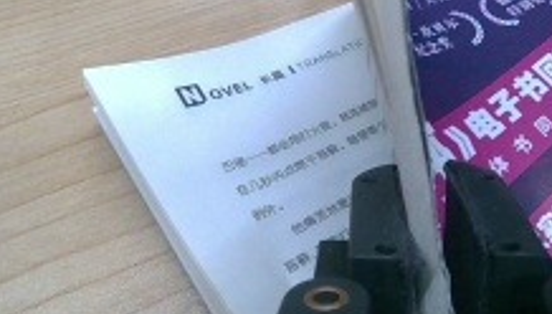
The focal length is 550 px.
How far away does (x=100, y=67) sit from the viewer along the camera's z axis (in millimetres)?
158

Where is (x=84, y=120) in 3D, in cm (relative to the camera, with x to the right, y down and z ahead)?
(-4.7, -0.9, 14.8)

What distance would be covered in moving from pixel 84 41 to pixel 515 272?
13.5 centimetres

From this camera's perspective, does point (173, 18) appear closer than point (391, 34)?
No

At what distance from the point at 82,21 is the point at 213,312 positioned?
9.6 centimetres

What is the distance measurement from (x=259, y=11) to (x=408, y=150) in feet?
0.32

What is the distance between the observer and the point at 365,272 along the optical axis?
73mm

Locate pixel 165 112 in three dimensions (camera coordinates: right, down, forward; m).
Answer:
(-0.026, -0.011, 0.140)

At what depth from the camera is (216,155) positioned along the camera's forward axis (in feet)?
0.44

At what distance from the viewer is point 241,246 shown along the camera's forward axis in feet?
0.40

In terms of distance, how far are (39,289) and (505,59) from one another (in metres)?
0.13

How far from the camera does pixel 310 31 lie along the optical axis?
0.505ft

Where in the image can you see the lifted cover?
[378, 29]

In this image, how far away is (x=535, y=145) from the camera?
12.8 centimetres

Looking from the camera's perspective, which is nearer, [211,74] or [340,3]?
[211,74]

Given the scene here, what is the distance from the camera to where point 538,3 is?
157 millimetres

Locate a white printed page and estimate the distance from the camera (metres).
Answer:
[246, 143], 0.135 metres

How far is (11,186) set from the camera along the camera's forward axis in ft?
0.45

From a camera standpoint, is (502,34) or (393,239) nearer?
(393,239)
